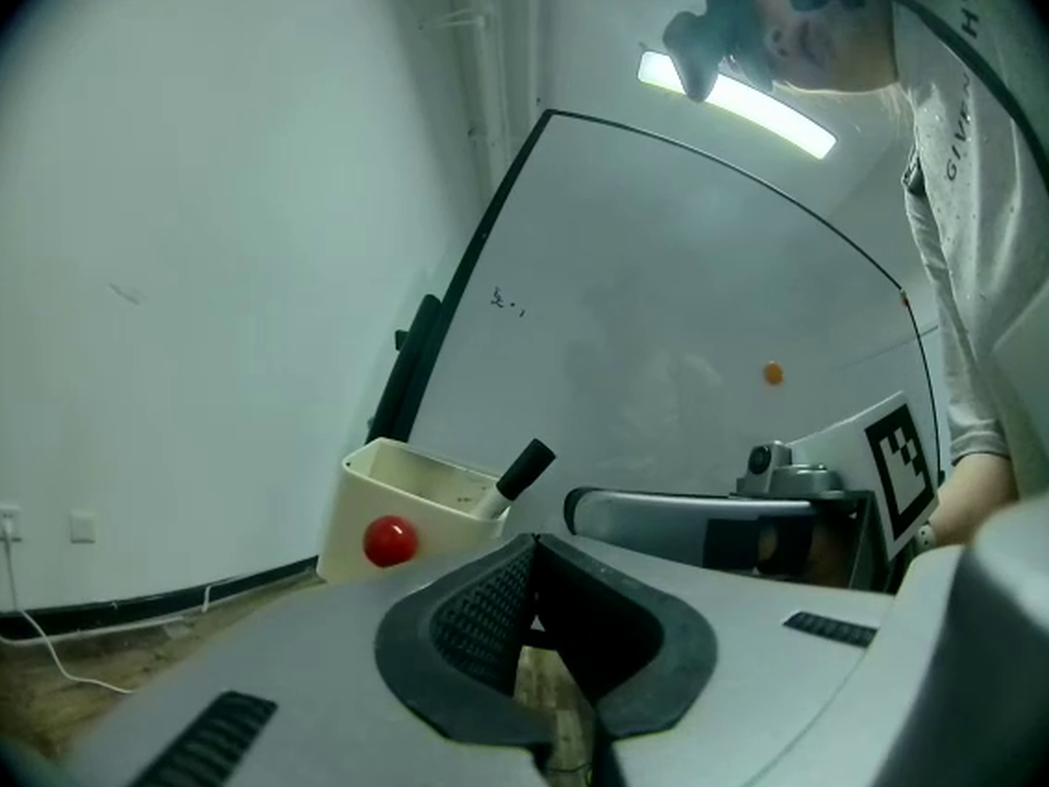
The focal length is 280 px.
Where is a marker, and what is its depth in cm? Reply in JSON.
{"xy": [524, 465], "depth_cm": 16.9}
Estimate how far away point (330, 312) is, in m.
1.274
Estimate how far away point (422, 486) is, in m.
0.216
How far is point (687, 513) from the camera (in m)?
0.092
